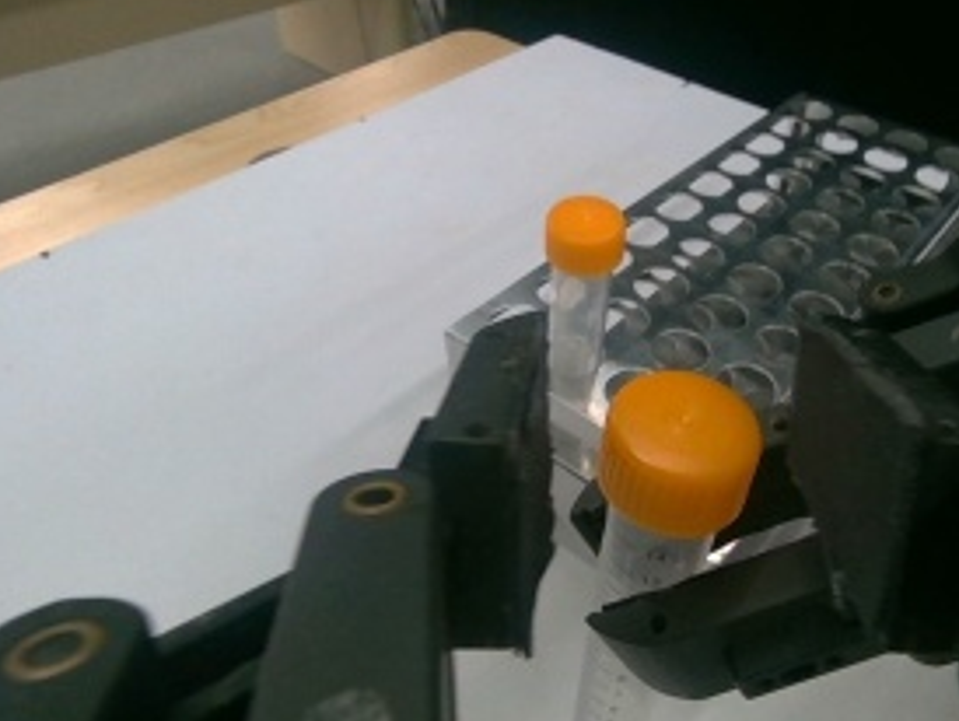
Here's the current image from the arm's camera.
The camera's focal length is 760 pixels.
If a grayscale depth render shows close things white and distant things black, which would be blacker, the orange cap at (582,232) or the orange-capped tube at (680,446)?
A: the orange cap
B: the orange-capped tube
A
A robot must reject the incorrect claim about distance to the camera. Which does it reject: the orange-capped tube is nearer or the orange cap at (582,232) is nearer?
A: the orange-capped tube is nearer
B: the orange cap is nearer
B
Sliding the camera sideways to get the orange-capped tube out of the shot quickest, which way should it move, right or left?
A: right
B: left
B
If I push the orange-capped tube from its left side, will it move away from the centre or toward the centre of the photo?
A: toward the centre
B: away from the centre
B
